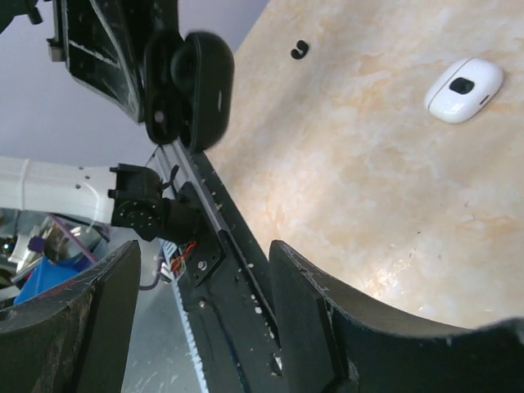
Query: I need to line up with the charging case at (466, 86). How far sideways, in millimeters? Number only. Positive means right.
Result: +209
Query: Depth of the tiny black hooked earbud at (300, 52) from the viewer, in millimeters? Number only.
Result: 506
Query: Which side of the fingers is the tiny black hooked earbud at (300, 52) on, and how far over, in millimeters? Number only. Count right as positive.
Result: +127
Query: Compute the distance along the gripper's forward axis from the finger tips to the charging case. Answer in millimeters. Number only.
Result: 172
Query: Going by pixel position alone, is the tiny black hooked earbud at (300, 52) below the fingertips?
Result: no
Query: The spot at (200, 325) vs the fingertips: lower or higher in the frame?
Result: lower
